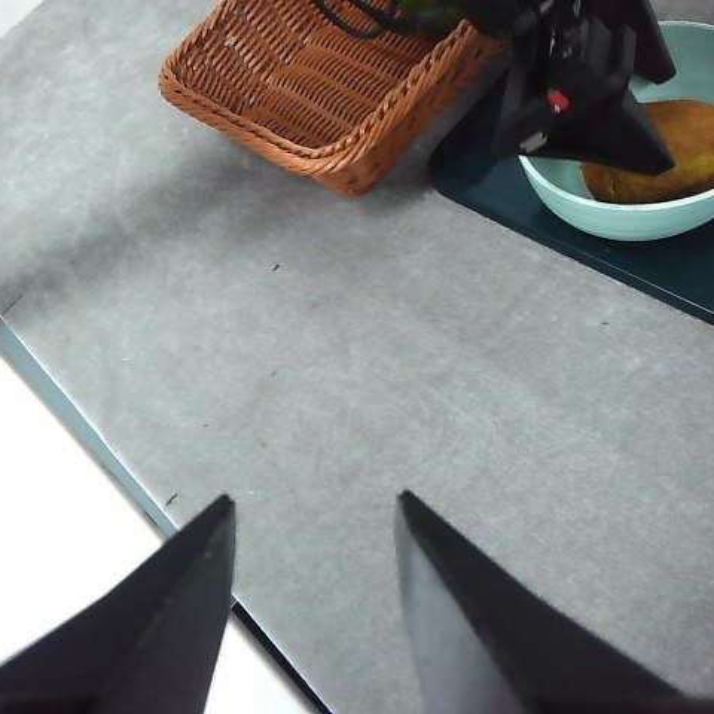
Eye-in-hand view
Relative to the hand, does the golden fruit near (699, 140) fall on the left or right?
Right, I think.
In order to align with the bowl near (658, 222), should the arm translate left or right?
Looks like right.
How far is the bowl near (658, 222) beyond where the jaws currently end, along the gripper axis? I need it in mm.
About 199 mm along the axis.
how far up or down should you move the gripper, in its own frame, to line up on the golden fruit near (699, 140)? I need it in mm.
Move 52 mm up.
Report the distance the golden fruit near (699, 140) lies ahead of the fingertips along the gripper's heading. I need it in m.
Roughly 0.221 m ahead of the tips.
